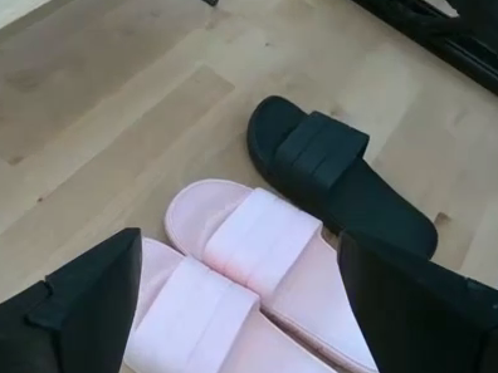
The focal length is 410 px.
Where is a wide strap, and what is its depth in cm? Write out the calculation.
Pixel: (259, 241)
Edge pixels: (229, 217), (293, 264)
Apparent size = sqrt((293 - 229)**2 + (264 - 217)**2) = 79 px
True size ~ 6.9 cm
Depth = focal length * true size / apparent size = 410 * 6.9 / 79 = 35.8 cm
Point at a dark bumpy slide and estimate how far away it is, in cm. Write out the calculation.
Pixel: (307, 148)
Edge pixels: (253, 113), (435, 245)
Apparent size = sqrt((435 - 253)**2 + (245 - 113)**2) = 225 px
True size ~ 23.5 cm
Depth = focal length * true size / apparent size = 410 * 23.5 / 225 = 42.8 cm
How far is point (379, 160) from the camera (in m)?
0.496
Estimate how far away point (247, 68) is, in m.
0.525
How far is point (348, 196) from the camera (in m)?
0.428
